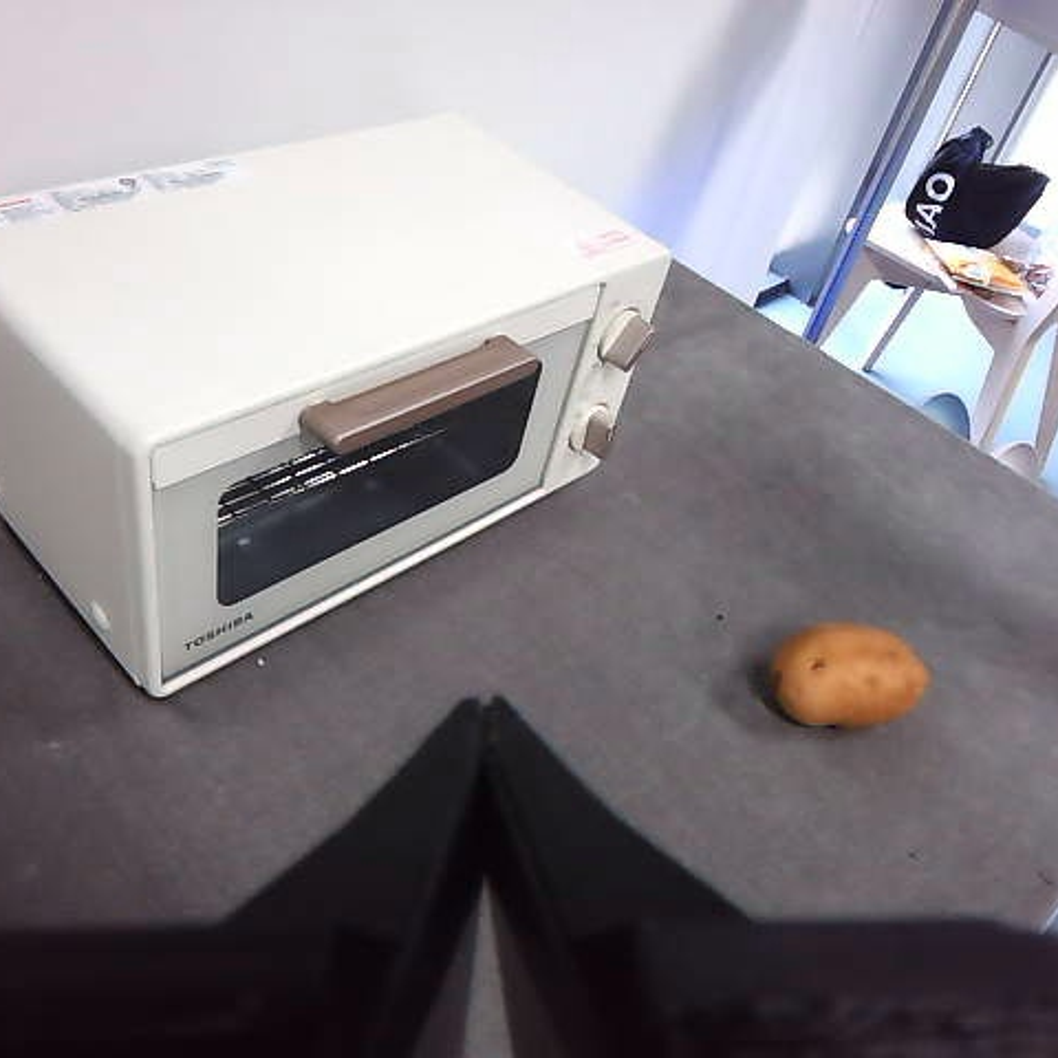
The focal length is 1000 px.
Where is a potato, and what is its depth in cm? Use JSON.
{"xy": [849, 675], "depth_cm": 59.5}
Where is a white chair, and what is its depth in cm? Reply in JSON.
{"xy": [1010, 360], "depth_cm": 181.1}
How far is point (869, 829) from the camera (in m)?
0.579
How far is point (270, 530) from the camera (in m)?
0.506
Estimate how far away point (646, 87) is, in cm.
115.5
